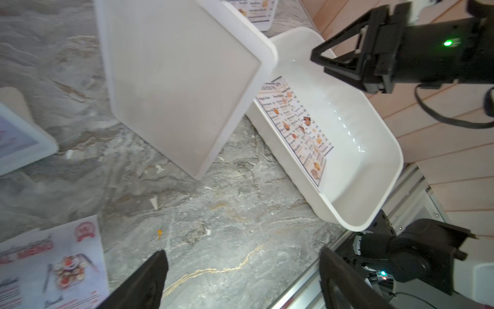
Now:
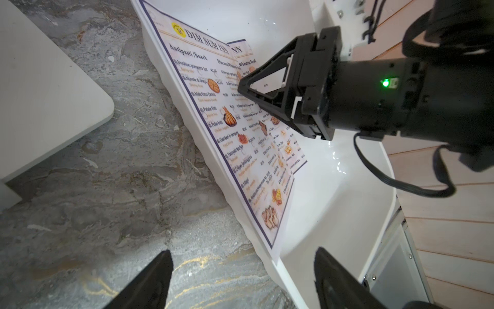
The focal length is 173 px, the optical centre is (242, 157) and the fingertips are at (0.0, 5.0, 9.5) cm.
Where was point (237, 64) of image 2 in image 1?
[281, 93]
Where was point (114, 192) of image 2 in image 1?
[232, 172]
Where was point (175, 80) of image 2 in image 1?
[264, 114]
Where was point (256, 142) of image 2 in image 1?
[300, 137]
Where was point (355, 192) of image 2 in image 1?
[374, 164]
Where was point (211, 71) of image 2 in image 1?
[273, 103]
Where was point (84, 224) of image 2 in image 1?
[223, 186]
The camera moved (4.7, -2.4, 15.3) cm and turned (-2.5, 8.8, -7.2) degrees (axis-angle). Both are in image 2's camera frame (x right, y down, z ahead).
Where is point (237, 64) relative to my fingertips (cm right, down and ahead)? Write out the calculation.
In image 1: (281, 93)
Lens distortion: small
Without the rotation = (281, 93) rotated by (2.5, -8.8, 7.2) degrees = (262, 90)
Disparity in y = 90 - 64 = 26 px
Pixels from centre = 90 - 157 = -67 px
Depth = (focal length * move down - pixels from centre * move ahead) / disparity = (173 * (-2.4) - (-67) * 15.3) / 26 = (-415.2 - (-1025.1)) / 26 = 609.9 / 26 = 23.5 cm
Right of the camera: about -0.7 cm
Down from the camera: about -11.9 cm
Offset = (right, down, depth) - fingertips = (-0.7, -11.9, 23.5) - (0.0, 5.0, 9.5) = (-0.7, -16.9, 14.0) cm
Between the fingers? no
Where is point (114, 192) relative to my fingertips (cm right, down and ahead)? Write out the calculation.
In image 1: (232, 172)
Lens distortion: small
Without the rotation = (232, 172) rotated by (2.5, -8.8, 7.2) degrees = (204, 162)
Disparity in x = 204 - 114 = 90 px
Pixels from centre = 204 - 242 = -38 px
Depth = (focal length * move right - pixels from centre * move ahead) / disparity = (173 * 4.7 - (-38) * 15.3) / 90 = (813.1 - (-581.4)) / 90 = 1394.5 / 90 = 15.5 cm
Right of the camera: about -11.5 cm
Down from the camera: about 2.9 cm
Offset = (right, down, depth) - fingertips = (-11.5, 2.9, 15.5) - (0.0, 5.0, 9.5) = (-11.5, -2.1, 6.0) cm
Between the fingers? no
